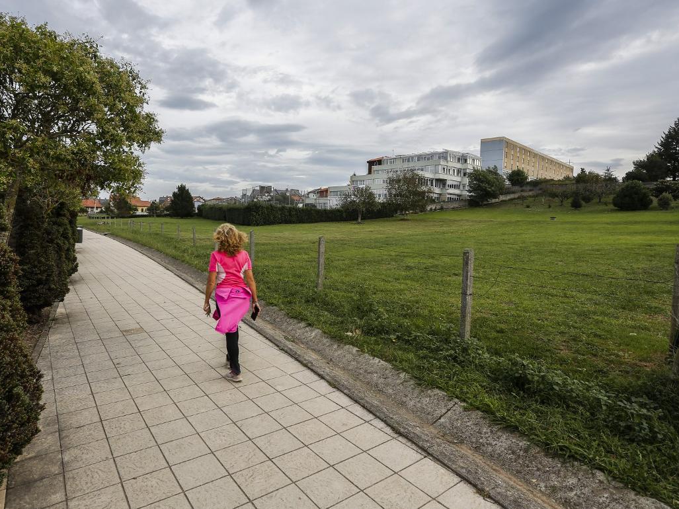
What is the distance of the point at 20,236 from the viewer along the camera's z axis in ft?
19.5

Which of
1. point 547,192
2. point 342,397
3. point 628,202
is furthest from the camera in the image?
point 547,192

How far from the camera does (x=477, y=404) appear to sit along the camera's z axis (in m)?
3.83

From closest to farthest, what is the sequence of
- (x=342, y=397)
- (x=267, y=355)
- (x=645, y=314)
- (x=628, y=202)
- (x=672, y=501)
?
1. (x=672, y=501)
2. (x=342, y=397)
3. (x=267, y=355)
4. (x=645, y=314)
5. (x=628, y=202)

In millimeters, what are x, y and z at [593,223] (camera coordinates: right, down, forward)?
(20449, -2484, 33103)

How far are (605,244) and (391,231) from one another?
17270mm

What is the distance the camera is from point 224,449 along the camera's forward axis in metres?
3.18

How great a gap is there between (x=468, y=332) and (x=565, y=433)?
1866 mm

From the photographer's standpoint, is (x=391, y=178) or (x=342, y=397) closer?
(x=342, y=397)

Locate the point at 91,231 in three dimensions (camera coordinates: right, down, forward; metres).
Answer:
(-20.40, -1.92, 30.59)

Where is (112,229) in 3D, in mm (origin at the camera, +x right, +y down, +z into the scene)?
(-18125, -1973, 29826)

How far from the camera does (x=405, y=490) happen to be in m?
2.86

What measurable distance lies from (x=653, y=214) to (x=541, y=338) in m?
41.7

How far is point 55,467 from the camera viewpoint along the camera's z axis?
111 inches

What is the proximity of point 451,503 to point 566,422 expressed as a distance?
55.1 inches

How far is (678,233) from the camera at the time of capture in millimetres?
24060

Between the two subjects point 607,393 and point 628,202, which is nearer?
point 607,393

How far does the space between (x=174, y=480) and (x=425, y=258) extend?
12507 millimetres

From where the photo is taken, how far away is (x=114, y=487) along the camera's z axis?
2661mm

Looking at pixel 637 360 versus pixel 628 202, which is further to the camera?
pixel 628 202

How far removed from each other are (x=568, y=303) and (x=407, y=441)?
18.7 ft

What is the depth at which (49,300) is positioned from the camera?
6.15 meters

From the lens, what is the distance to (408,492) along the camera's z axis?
2.84 meters
